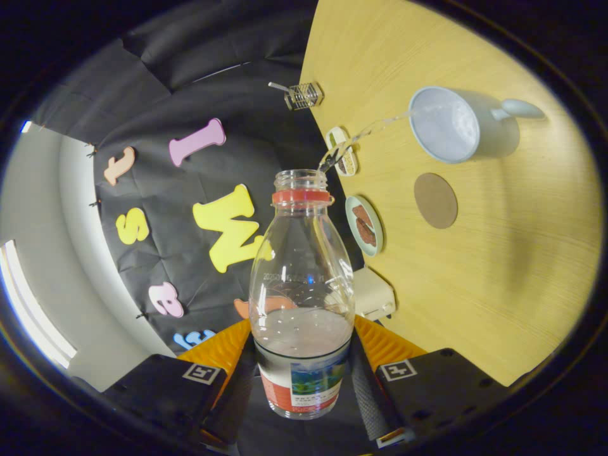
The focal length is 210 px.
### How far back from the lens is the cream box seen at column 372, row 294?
Its depth is about 534 mm.

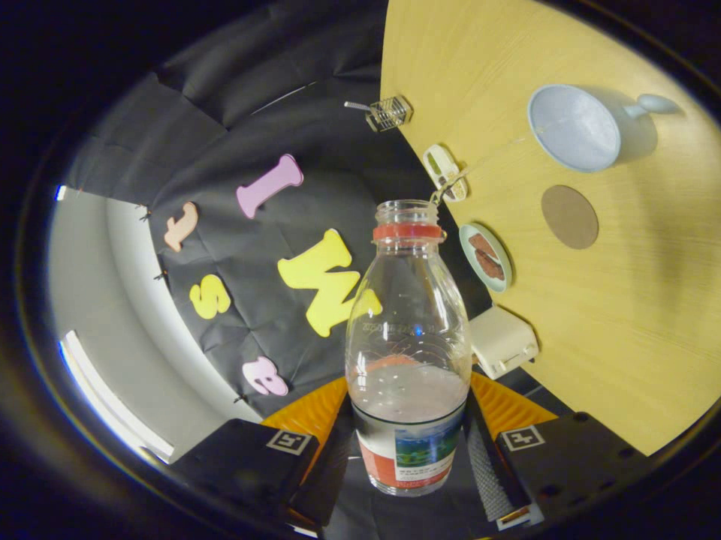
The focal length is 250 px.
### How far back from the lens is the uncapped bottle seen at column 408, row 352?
Its depth is about 90 mm.

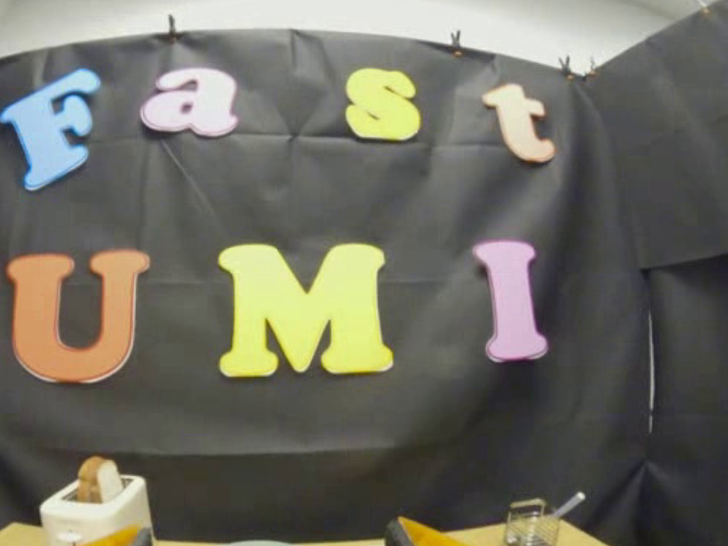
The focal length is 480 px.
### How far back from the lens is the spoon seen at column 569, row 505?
Its depth is about 650 mm.

